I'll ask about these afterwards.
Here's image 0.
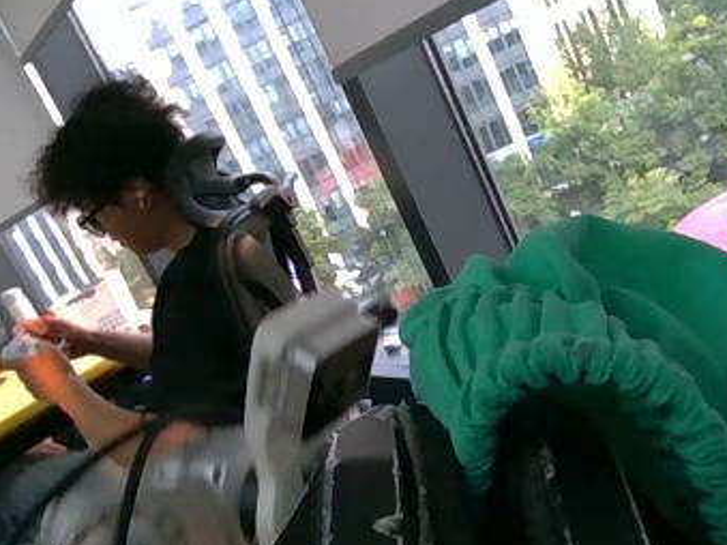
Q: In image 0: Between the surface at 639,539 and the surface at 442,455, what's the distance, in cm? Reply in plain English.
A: About 1.7 centimeters, straight-line.
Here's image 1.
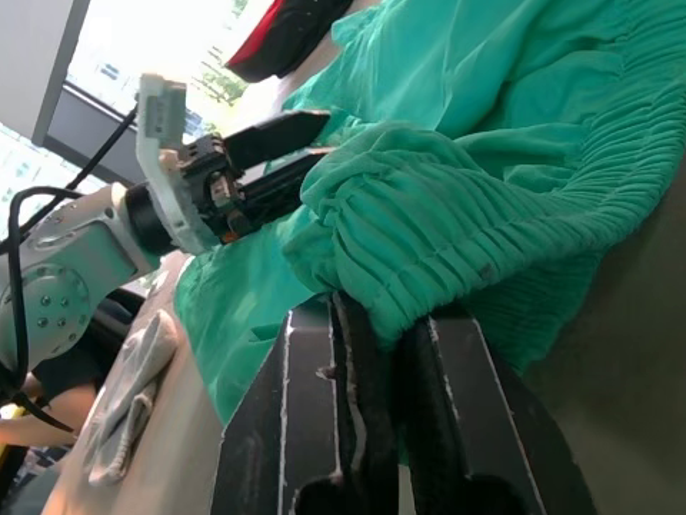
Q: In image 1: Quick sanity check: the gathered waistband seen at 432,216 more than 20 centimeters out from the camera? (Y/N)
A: N.
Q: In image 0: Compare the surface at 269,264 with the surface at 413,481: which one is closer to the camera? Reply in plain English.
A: the surface at 413,481
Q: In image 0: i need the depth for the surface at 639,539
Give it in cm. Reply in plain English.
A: 6.2 centimeters, roughly.
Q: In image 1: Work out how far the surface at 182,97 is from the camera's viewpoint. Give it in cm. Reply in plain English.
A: Estimated at 27.8 centimeters.
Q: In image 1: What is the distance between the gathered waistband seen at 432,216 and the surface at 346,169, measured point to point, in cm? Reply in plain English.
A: I'd say 1.8 centimeters.
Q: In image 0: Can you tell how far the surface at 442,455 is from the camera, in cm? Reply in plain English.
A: Approximately 7.1 centimeters.
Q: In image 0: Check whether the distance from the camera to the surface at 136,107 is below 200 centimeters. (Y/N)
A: Y.
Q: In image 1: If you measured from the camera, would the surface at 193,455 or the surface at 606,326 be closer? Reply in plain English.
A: The surface at 606,326 is in front.
